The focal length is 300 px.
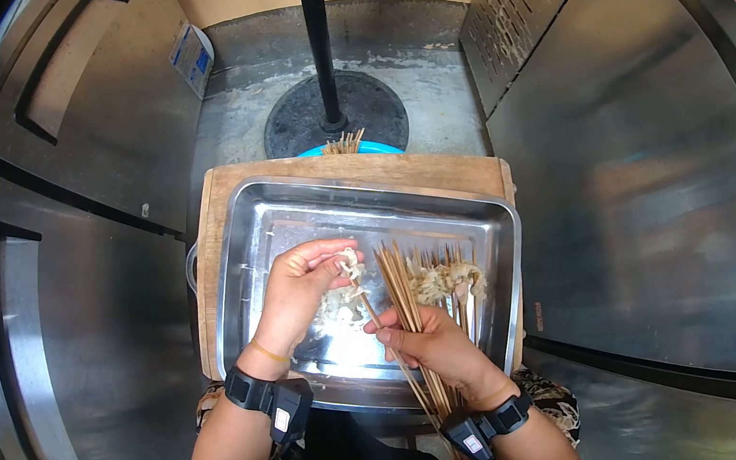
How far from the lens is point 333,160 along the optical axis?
16.58 inches

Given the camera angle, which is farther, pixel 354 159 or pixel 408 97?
pixel 408 97

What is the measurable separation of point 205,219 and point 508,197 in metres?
0.465

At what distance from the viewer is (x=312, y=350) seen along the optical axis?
0.369m

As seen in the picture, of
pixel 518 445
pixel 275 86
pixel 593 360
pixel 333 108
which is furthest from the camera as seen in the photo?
pixel 275 86

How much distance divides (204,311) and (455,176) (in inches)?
16.67

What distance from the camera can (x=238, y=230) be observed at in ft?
1.198

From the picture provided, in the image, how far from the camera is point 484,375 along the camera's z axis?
0.246 m

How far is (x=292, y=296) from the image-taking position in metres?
0.261

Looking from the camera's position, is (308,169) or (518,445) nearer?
(518,445)

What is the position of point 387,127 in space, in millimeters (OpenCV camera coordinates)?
(50, -282, 775)

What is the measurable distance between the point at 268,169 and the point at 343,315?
0.238 metres

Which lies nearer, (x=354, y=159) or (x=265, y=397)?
(x=265, y=397)

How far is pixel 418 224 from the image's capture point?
0.397m

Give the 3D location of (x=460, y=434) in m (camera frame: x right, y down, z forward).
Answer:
(0.091, 0.209, 0.236)

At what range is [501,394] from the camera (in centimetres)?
24.0

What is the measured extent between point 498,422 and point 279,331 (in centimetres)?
23.9

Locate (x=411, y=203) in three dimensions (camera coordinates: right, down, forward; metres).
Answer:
(0.060, -0.036, 0.399)

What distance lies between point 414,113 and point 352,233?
605mm

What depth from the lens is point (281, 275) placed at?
0.884ft

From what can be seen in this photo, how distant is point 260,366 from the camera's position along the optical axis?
240 mm

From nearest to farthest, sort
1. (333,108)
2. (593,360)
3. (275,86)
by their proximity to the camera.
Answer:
(593,360) → (333,108) → (275,86)

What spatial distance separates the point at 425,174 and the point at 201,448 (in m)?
0.450
